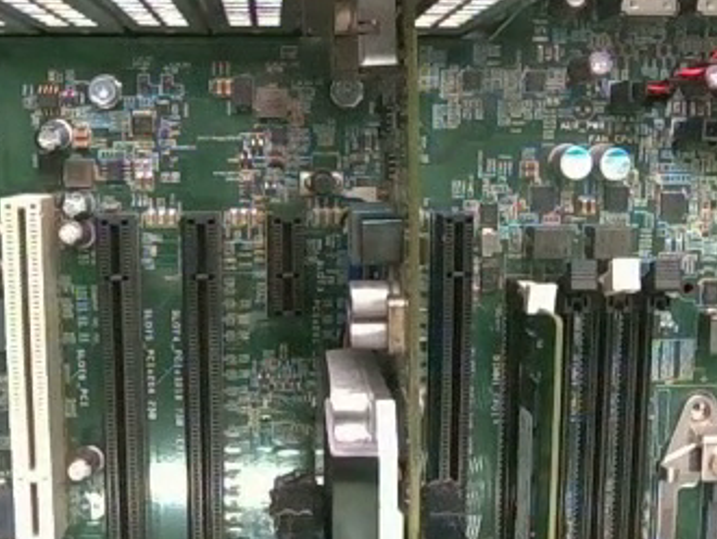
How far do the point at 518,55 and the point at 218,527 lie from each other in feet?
0.462

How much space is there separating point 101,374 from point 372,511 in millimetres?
106

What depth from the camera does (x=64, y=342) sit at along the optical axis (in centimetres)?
20.9

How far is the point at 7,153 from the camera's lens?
0.664 ft

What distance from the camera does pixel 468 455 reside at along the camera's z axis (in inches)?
8.74

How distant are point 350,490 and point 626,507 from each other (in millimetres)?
126

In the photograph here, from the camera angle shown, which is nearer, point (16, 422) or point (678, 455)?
point (16, 422)

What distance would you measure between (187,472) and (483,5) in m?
0.133

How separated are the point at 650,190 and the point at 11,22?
0.517 ft

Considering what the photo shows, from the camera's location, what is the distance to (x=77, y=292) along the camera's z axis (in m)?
0.208

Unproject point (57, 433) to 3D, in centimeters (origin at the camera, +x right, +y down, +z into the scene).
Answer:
(-7.4, 4.0, 20.6)

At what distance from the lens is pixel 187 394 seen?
21.5 cm

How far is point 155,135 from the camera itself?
20.5cm

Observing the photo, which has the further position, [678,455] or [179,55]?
[678,455]

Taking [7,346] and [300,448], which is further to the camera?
[300,448]

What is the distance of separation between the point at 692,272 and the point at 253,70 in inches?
4.84

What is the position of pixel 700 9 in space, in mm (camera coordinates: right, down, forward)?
(79, -60, 200)

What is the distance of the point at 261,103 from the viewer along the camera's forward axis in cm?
20.7

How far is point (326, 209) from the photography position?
0.212 m

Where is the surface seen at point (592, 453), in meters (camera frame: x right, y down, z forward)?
(0.060, 0.048, 0.226)

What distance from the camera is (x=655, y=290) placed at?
0.212 metres
